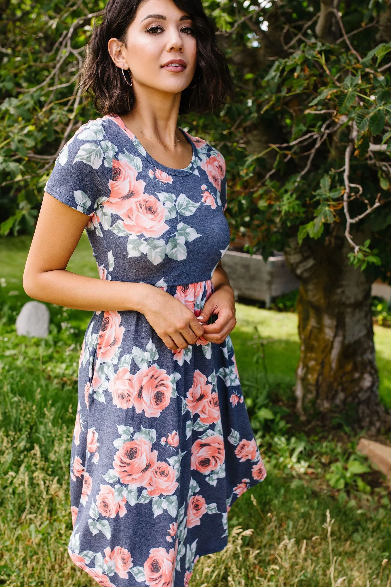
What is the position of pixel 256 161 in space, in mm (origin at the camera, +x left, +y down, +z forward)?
(-356, -767, 3543)

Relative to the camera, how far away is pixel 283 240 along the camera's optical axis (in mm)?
3493

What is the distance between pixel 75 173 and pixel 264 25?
2596mm

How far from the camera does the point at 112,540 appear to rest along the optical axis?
1449 mm

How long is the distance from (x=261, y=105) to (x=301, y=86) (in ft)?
2.85

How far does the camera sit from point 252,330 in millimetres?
8045

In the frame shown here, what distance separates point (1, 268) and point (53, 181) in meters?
9.38

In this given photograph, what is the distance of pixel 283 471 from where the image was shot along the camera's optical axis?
3658mm

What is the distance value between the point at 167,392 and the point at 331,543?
1326 mm

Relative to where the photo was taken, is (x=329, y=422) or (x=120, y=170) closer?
(x=120, y=170)

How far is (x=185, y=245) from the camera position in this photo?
1.51m

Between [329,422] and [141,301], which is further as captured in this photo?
[329,422]

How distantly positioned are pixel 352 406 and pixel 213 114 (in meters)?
2.49

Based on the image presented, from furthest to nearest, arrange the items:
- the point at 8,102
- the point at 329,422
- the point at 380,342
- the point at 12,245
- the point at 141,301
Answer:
the point at 12,245, the point at 380,342, the point at 329,422, the point at 8,102, the point at 141,301

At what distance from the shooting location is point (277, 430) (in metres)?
4.01

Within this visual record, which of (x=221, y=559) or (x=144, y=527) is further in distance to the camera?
(x=221, y=559)

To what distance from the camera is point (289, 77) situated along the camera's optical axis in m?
2.63

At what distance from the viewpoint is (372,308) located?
9265 millimetres

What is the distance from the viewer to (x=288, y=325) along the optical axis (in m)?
8.31

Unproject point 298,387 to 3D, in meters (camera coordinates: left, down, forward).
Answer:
(-0.74, 0.68, 4.38)

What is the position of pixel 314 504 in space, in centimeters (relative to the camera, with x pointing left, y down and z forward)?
(-61, 107, 310)

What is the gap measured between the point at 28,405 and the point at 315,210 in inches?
76.6

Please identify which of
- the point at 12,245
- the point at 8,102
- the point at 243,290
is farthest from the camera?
the point at 12,245
